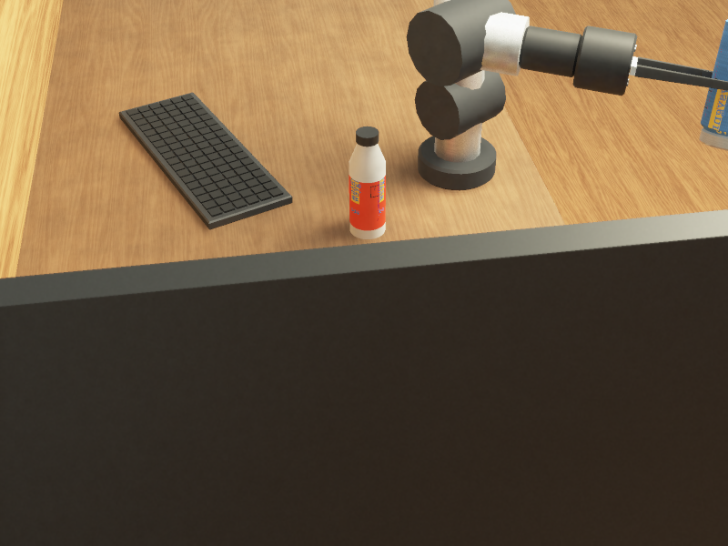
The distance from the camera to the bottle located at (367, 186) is 139 centimetres.
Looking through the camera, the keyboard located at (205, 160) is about 157 centimetres away.
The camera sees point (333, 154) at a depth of 162 centimetres.
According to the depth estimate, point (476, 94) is 146 centimetres from the camera.
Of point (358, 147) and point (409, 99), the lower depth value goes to point (358, 147).
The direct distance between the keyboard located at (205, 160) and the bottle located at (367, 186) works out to 31 centimetres.
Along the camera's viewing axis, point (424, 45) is 120 centimetres out.
